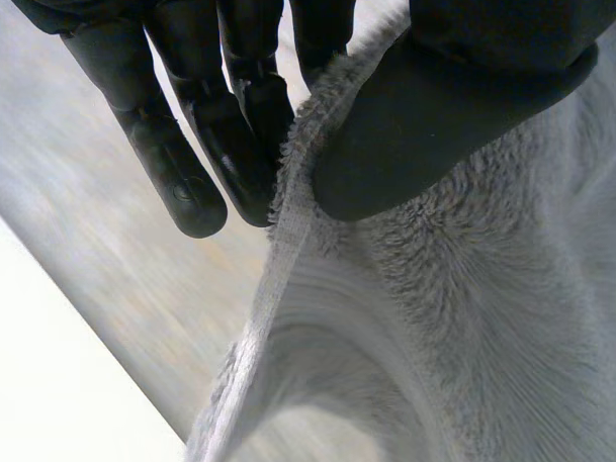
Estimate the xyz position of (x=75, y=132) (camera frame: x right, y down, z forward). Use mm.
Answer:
(-414, -175, 701)

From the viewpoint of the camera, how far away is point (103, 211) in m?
0.667

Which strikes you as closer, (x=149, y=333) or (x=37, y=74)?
(x=149, y=333)

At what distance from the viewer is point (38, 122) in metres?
0.715

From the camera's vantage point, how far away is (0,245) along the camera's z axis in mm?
655

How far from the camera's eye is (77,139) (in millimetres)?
698

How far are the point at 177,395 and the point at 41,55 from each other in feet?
2.204

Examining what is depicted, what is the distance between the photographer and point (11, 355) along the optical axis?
0.614 meters

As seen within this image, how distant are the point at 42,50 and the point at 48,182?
0.871ft

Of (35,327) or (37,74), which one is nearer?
(35,327)

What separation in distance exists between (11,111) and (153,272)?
42.7 centimetres

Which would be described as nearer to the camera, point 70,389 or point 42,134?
point 70,389

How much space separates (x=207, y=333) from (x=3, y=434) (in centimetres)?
33.8

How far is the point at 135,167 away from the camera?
669 millimetres

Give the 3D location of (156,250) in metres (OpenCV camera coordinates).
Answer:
(-0.244, 0.031, 0.638)

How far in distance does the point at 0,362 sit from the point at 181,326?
0.291 m

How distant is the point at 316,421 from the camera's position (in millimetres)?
546

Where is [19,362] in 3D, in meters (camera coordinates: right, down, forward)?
(-0.449, 0.205, 0.611)

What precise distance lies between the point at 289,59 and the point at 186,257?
0.376 meters

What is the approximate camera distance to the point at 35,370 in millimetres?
608

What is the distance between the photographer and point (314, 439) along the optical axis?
1.776 ft
